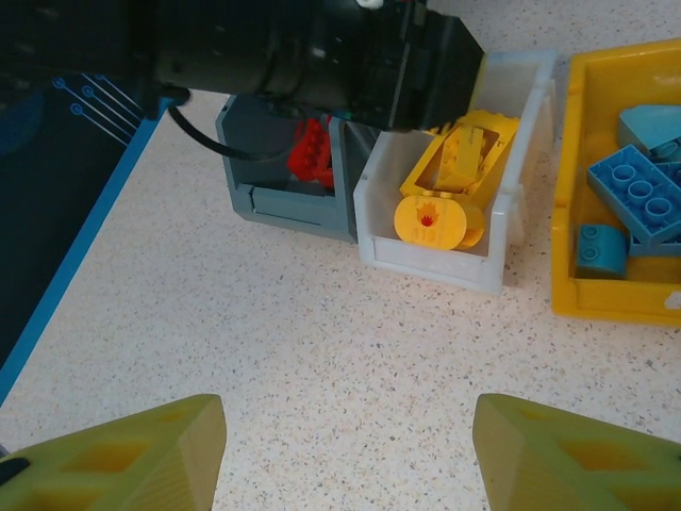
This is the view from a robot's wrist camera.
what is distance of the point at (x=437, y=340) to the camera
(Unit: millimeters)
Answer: 334 mm.
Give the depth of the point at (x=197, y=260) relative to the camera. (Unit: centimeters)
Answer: 51.2 cm.
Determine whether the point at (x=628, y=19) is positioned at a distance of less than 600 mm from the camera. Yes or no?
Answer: Yes.
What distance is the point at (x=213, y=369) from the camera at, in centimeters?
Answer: 42.8 cm.
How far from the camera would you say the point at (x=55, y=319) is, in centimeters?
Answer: 60.4 cm.
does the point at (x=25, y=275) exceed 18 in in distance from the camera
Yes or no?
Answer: Yes.
